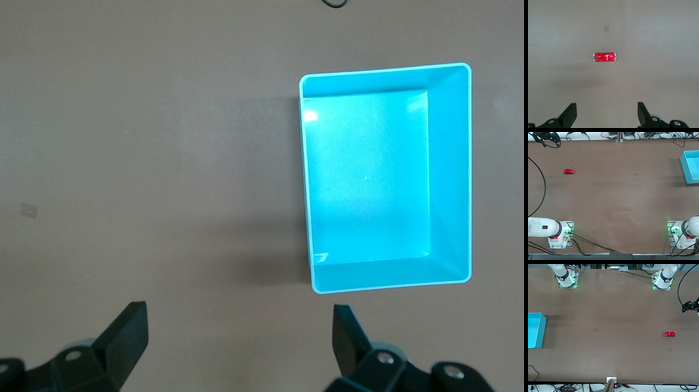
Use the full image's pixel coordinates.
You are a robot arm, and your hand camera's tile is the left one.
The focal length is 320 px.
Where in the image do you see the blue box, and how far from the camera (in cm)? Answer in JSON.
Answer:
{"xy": [451, 166], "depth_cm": 49.6}

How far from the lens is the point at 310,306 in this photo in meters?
0.579

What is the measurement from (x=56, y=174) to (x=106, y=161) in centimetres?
9.1

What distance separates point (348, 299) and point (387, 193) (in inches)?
8.03

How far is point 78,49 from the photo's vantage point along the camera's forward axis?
1.725 ft

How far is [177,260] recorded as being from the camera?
0.569 m

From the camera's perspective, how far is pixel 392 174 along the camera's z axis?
0.553m

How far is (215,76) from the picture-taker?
53.1 cm

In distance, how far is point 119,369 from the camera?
12.1cm

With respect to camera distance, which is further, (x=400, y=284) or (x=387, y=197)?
(x=387, y=197)

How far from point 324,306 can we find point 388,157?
0.292 m

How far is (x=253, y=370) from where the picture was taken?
1.948 ft

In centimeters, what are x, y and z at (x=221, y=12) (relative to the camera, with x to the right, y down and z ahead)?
(-7.0, -30.6, 51.9)

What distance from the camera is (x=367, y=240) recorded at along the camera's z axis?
56.7 centimetres

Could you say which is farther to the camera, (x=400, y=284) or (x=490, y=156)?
(x=490, y=156)

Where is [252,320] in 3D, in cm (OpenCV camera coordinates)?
(-2.0, 22.8, 58.2)

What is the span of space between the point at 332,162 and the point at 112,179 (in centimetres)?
38.4
